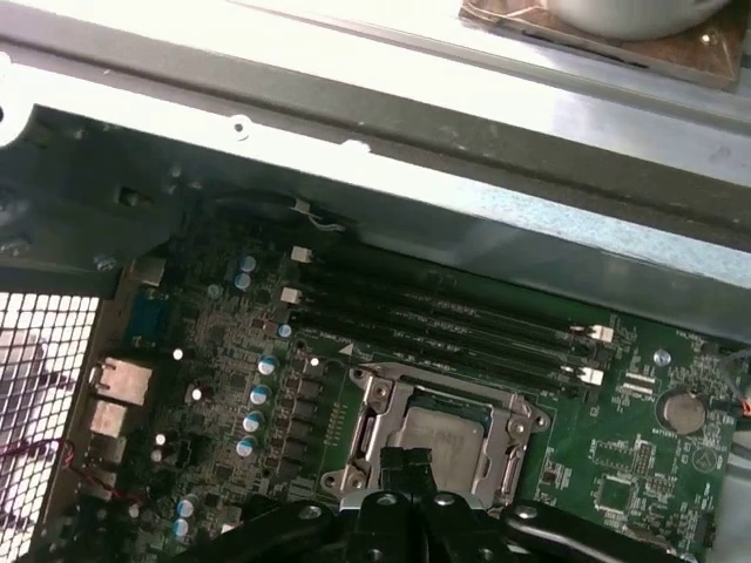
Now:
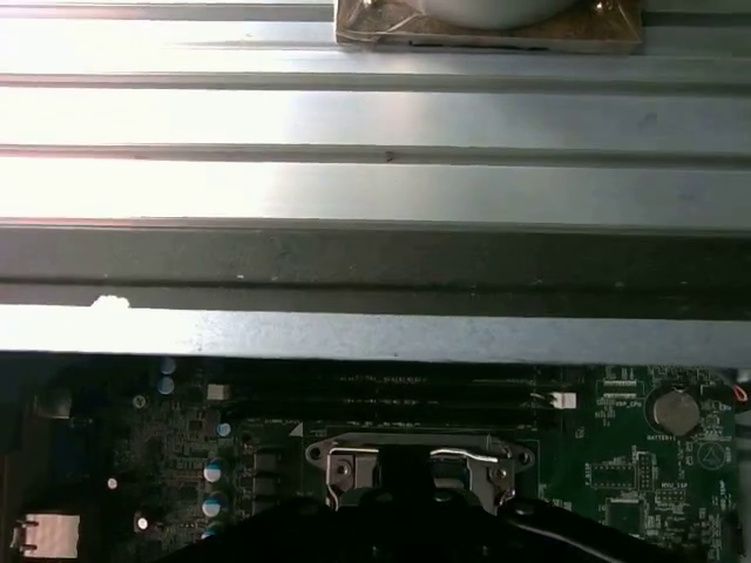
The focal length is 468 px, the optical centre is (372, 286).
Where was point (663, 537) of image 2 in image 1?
[644, 519]
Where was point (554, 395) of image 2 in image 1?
[583, 370]
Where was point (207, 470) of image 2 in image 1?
[262, 363]
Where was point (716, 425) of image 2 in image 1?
[716, 434]
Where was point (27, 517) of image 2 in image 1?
[107, 360]
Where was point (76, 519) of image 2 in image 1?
[149, 372]
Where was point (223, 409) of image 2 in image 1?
[289, 313]
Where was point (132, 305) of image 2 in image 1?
[370, 151]
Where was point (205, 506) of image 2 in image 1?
[253, 393]
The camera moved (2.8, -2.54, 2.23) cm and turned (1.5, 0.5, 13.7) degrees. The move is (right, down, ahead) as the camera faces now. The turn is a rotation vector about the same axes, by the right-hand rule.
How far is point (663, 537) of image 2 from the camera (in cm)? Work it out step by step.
In image 1: (644, 519)
Lens distortion: small
Corrected for the turn = (644, 519) rotated by (-1.5, -0.5, -13.7) degrees = (691, 462)
Shift in y = 462 - 537 = -75 px
Pixels from centre = 462 - 286 = 176 px
Depth = (focal length × move down - pixels from centre × move ahead) / shift = (468 × (-2.54) - 176 × 2.23) / (-75) = (-1188.72 - 392.48) / (-75) = -1581.2 / (-75) = 21.1 cm
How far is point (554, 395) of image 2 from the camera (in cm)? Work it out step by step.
In image 1: (583, 370)
Lens distortion: small
Corrected for the turn = (583, 370) rotated by (-1.5, -0.5, -13.7) degrees = (594, 330)
Shift in y = 330 - 395 = -65 px
Pixels from centre = 330 - 286 = 44 px
Depth = (focal length × move down - pixels from centre × move ahead) / shift = (468 × (-2.54) - 44 × 2.23) / (-65) = (-1188.72 - 98.12) / (-65) = -1286.84 / (-65) = 19.8 cm
